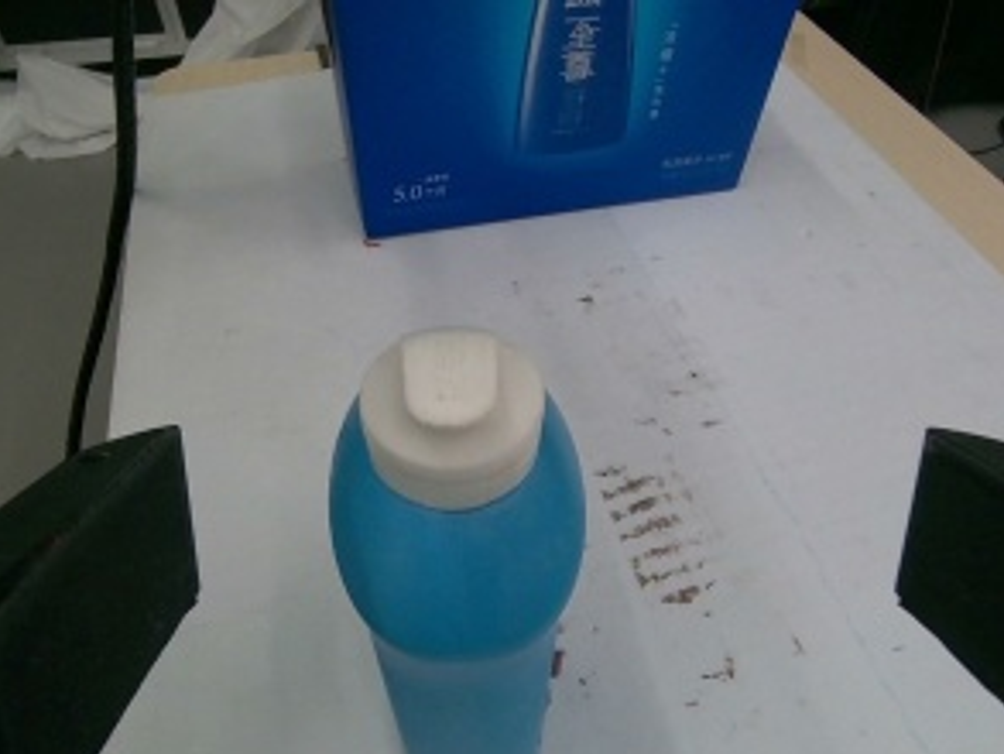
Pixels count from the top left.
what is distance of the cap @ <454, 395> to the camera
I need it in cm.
Looks like 11.8 cm.
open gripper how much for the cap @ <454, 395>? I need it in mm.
Approximately 30 mm.
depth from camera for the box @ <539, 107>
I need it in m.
Roughly 0.410 m.
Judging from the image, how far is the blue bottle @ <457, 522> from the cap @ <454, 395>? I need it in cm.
About 2.6 cm.
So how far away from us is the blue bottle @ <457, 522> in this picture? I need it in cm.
Its depth is about 13.1 cm.
